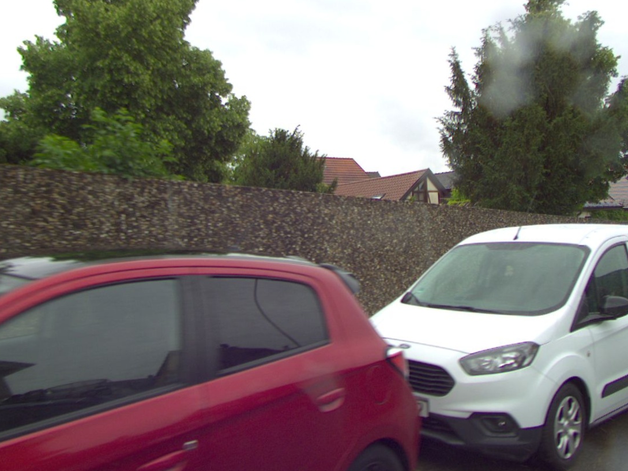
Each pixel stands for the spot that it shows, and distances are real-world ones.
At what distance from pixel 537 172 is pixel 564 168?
0.71m

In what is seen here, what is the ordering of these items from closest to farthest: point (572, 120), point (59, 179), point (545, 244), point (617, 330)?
point (617, 330)
point (545, 244)
point (59, 179)
point (572, 120)

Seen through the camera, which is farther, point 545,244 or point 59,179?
point 59,179

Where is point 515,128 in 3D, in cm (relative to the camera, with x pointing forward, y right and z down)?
(1577, 535, -275)

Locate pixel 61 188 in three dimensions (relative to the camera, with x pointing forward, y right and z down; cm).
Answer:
(571, -259, -46)

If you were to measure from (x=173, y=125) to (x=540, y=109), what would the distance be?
1094cm

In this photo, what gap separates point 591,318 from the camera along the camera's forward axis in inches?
174

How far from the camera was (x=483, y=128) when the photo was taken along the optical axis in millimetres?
16551

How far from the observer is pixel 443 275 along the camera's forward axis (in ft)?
17.7

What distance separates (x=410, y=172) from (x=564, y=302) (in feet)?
110

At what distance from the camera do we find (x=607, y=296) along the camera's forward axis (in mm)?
4534

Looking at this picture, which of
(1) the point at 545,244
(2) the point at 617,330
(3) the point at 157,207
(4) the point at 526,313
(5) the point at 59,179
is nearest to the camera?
(4) the point at 526,313

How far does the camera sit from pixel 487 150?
52.9 feet

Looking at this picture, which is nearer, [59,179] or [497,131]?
[59,179]

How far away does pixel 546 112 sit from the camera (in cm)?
1545

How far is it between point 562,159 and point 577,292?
12.3 m

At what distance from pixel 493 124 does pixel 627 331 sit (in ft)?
44.2

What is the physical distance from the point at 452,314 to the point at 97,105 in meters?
4.38

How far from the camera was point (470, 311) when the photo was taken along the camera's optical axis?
4.43 meters

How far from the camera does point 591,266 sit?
4593 millimetres

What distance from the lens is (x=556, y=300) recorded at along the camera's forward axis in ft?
14.4

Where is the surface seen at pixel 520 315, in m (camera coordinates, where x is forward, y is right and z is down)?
(4.23, 1.48, 0.55)
